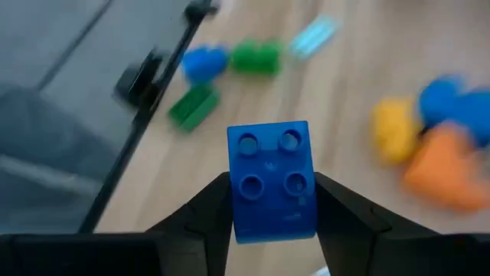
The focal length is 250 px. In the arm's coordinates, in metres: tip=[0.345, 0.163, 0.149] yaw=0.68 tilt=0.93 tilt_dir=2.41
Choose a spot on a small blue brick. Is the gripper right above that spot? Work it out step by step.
Small blue brick: at (269, 149)
Where the gripper would land: (270, 181)
Gap right in the picture ≈ 0.002 m
Gap up in the picture ≈ 0.005 m
Picture right, in the arm's axes = (cos(yaw), sin(yaw)) = (cos(0.68), sin(0.68)) = (0.778, 0.629)
Picture up, in the arm's axes = (-sin(yaw), cos(yaw)) = (-0.629, 0.778)
Move = gap right · picture right + gap up · picture up = 0.002 · (0.778, 0.629) + 0.005 · (-0.629, 0.778) = (-0.002, 0.005) m
Goal = tip + move = (0.345, 0.163) + (-0.002, 0.005) = (0.343, 0.168) m
Distance to move = √((-0.002)² + 0.005²) = 0.005 m
Lined up (within 0.02 m)? 0.005 < 0.02, so yes
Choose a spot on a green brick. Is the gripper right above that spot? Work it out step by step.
Green brick: at (189, 111)
Where the gripper would land: (270, 181)
Gap right in the picture ≈ -0.104 m
Gap up in the picture ≈ 0.142 m
Picture right, in the arm's axes = (cos(yaw), sin(yaw)) = (cos(0.68), sin(0.68)) = (0.778, 0.629)
Picture up, in the arm's axes = (-sin(yaw), cos(yaw)) = (-0.629, 0.778)
Move = gap right · picture right + gap up · picture up = -0.104 · (0.778, 0.629) + 0.142 · (-0.629, 0.778) = (-0.170, 0.045) m
Goal = tip + move = (0.345, 0.163) + (-0.170, 0.045) = (0.175, 0.208) m
Distance to move = √((-0.170)² + 0.045²) = 0.176 m
Lined up (within 0.02 m)? 0.176 ≥ 0.02, so no
